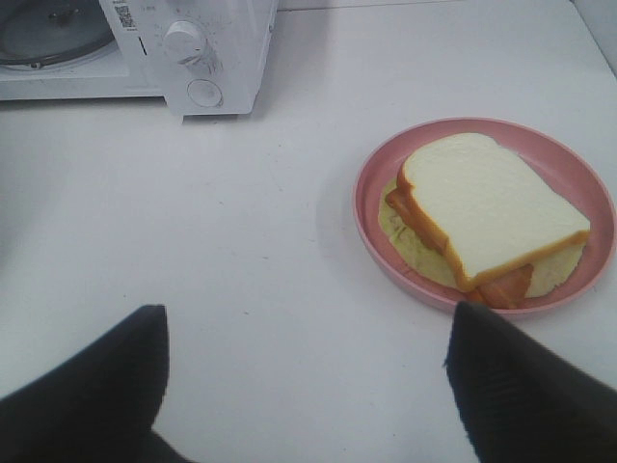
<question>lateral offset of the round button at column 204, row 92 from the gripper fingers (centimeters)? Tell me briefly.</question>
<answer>10.1 cm left, approximately.</answer>
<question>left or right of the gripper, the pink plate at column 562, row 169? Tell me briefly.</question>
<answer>Right for the pink plate.</answer>
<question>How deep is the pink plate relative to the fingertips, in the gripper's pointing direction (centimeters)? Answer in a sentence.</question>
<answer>It's 31.5 cm.</answer>
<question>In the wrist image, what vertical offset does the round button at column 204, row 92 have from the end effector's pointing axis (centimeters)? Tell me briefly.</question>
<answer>Should be 1.1 cm up.</answer>
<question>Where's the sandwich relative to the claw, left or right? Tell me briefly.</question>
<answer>right</answer>
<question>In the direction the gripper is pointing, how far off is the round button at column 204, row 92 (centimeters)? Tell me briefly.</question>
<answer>42.2 cm forward.</answer>
